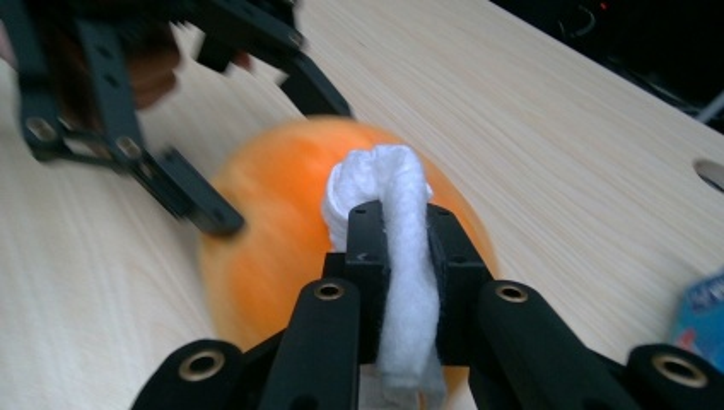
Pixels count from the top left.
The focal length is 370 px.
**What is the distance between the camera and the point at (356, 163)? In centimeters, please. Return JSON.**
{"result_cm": 11.2}

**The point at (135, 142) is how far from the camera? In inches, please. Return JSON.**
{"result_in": 5.0}

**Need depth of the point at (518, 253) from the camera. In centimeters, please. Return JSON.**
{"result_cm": 25.0}

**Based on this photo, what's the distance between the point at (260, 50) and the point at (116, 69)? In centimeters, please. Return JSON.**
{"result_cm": 6.2}

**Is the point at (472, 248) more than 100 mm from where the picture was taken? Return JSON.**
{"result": false}

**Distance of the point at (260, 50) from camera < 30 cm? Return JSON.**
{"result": true}

